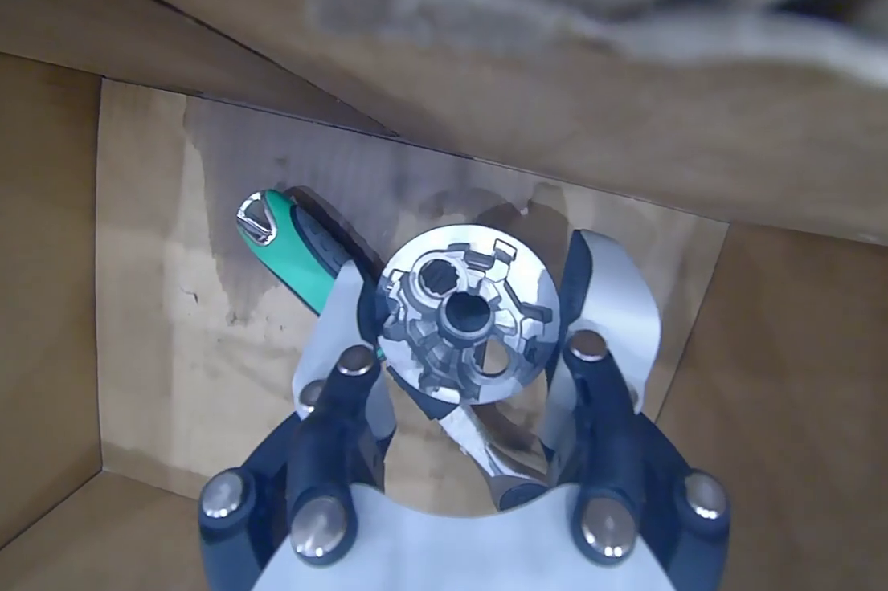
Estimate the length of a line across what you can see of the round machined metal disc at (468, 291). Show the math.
Physical size ≈ 5.0 cm
Edges: (468, 225), (468, 402)
Size in pixels = 402 − 225 = 177 px
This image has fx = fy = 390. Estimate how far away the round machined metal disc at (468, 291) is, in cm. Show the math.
Depth = focal length × physical size ÷ size in pixels = 390 × 5.0 ÷ 177 = 11.0 cm
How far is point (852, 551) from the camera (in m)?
0.08
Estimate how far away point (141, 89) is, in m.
0.16
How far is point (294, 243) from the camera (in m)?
0.15
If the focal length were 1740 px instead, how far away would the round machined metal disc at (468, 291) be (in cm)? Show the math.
Depth = focal length × physical size ÷ size in pixels = 1740 × 5.0 ÷ 177 = 49.2 cm
